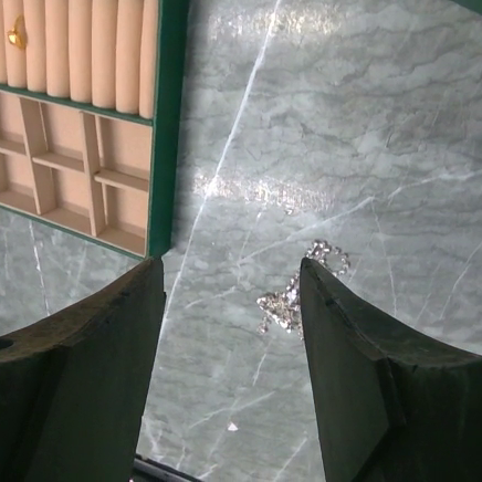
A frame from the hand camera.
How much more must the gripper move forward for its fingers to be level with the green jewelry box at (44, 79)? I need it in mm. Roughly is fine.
146

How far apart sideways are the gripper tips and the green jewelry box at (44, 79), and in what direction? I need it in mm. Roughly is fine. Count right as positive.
-117

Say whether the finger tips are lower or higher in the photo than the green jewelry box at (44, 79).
lower

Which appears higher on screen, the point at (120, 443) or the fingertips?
the fingertips

